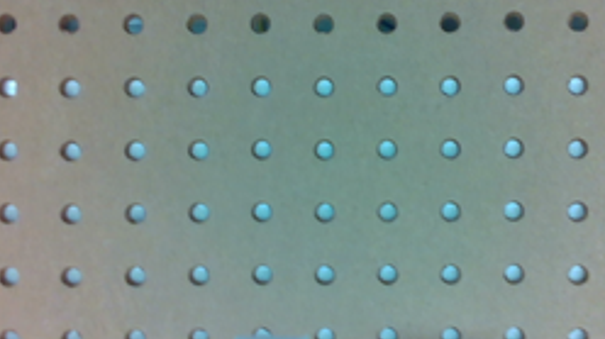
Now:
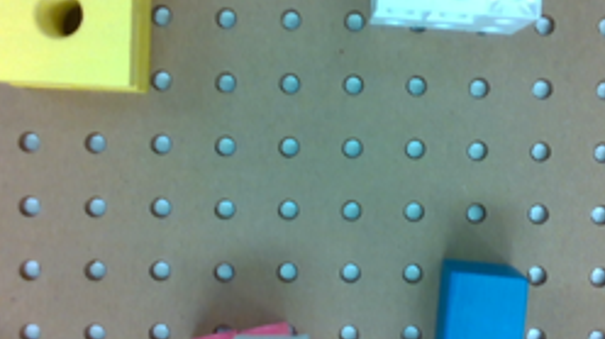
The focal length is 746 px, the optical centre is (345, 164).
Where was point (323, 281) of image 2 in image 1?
out of view
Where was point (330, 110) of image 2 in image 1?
out of view
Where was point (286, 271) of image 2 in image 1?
out of view
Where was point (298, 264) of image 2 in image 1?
out of view
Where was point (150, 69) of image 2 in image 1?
out of view
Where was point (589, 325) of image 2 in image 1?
out of view
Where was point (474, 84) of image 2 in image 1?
out of view
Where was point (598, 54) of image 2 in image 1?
out of view
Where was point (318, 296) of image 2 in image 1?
out of view
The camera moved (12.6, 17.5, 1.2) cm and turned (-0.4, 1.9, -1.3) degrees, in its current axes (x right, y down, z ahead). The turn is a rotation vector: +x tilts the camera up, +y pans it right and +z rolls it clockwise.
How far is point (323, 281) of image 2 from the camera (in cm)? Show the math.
In image 1: out of view, so can't triangulate
Depth: about 29.4 cm
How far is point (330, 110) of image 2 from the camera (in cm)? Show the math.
In image 1: out of view, so can't triangulate
Depth: about 29.3 cm
